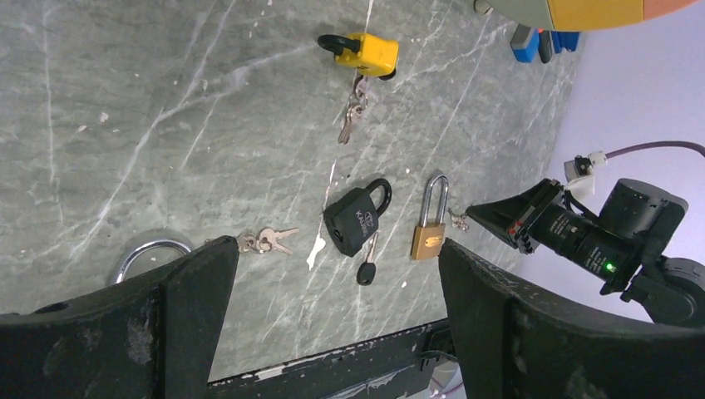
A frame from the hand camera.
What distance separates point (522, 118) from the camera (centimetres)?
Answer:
62.0 centimetres
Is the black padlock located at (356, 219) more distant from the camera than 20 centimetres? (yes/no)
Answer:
yes
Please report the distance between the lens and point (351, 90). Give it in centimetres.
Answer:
34.5 centimetres
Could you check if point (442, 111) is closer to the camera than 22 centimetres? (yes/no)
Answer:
no
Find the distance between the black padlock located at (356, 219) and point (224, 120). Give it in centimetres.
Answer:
15.4 centimetres
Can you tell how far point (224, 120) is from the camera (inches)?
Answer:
10.6 inches
